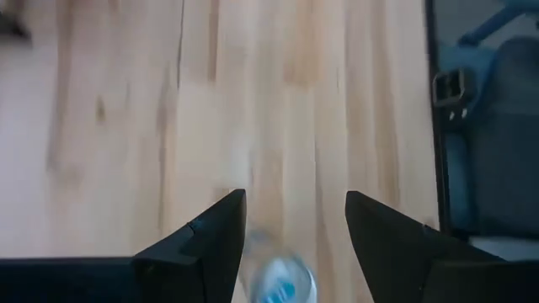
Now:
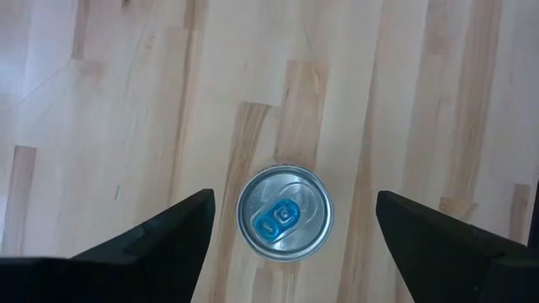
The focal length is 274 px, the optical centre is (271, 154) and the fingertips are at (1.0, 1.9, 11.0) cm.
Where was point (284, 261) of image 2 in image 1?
out of view
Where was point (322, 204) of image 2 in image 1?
[306, 276]
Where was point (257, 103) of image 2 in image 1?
[228, 187]
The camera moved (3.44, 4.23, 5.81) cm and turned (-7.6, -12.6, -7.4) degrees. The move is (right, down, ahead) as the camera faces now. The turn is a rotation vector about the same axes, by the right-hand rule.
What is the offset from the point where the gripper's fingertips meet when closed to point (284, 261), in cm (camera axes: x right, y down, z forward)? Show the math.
Same point in image 1: out of view, so can't triangulate
Depth by eye ≈ 14.3 cm
Right of the camera = (x - centre x) * depth / focal length = (284 - 271) * 14.3 / 274 = 0.7 cm
Down from the camera = (y - centre y) * depth / focal length = (261 - 154) * 14.3 / 274 = 5.6 cm
Offset = (right, down, depth) - fingertips = (0.7, 5.6, 14.3) - (1.0, 1.9, 11.0) = (-0.3, 3.7, 3.3) cm
Would the fingertips close on that exact spot? no
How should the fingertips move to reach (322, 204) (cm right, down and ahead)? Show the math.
Same point in image 1: (306, 276)
Lens distortion: small
Without the rotation = (306, 276) rotated by (7.6, 12.6, 7.4) degrees = (352, 246)
Parallax in y = 246 - 204 = 42 px
Pixels from centre = 246 - 154 = 92 px
Depth = (focal length * move down - pixels from centre * move ahead) / parallax = (274 * 4.23 - 92 * 5.81) / 42 = (1159.02 - 534.52) / 42 = 624.5 / 42 = 14.9 cm
Right of the camera = (x - centre x) * depth / focal length = (322 - 271) * 14.9 / 274 = 2.8 cm
Down from the camera = (y - centre y) * depth / focal length = (204 - 154) * 14.9 / 274 = 2.7 cm
Offset = (right, down, depth) - fingertips = (2.8, 2.7, 14.9) - (1.0, 1.9, 11.0) = (1.8, 0.8, 3.9) cm
Would the fingertips close on that exact spot? no
